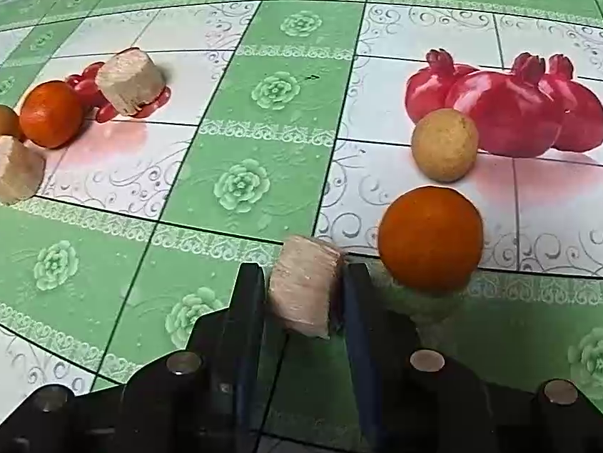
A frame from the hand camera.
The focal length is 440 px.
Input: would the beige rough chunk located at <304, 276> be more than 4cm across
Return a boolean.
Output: false
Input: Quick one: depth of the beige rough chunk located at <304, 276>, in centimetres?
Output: approx. 11.6cm
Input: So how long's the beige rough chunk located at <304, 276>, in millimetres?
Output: approx. 26mm
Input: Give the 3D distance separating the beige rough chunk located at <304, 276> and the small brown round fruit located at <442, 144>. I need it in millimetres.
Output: approx. 62mm
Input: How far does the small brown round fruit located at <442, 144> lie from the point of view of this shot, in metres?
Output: approx. 0.137m
